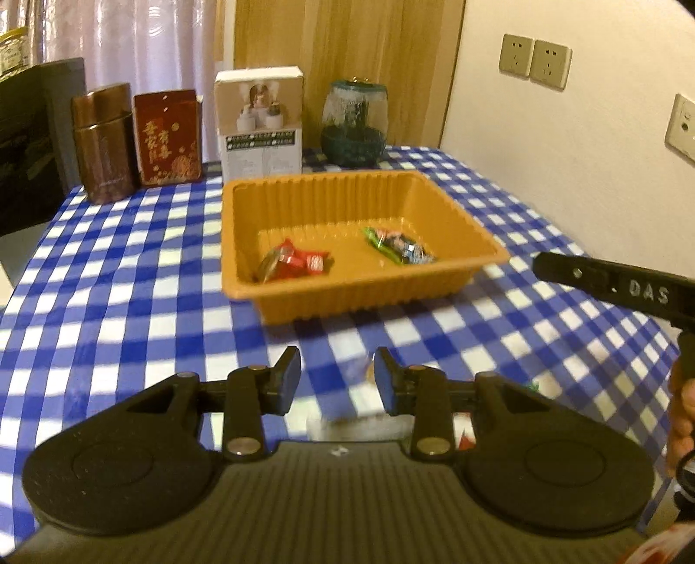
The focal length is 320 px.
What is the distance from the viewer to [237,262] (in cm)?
27.1

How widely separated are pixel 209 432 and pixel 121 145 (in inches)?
18.39

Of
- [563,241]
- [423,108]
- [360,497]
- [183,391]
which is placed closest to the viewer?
[360,497]

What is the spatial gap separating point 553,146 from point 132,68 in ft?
4.967

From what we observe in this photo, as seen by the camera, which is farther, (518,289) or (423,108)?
(423,108)

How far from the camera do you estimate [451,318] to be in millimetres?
318

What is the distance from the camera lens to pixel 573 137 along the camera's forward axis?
0.426m

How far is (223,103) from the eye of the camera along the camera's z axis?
1.375 feet

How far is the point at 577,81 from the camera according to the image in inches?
14.78

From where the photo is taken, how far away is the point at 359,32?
20.64 inches

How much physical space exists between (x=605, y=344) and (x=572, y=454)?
0.377 metres

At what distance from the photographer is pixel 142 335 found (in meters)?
0.261

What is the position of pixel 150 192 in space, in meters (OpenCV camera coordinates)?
(-0.322, -0.139, 0.474)

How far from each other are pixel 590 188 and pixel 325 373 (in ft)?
1.732

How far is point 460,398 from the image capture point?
3.50 inches

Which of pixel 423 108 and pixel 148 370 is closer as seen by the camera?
pixel 148 370

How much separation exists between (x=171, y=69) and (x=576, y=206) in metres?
1.471

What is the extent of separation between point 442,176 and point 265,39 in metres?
0.448

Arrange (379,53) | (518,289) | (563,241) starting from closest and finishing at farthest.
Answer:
(518,289) → (563,241) → (379,53)

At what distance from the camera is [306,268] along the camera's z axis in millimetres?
300

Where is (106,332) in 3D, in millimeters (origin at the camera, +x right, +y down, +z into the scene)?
(-227, 57, 254)

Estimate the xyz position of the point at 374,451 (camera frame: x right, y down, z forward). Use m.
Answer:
(0.007, 0.036, 0.059)

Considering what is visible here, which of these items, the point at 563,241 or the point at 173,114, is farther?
the point at 563,241
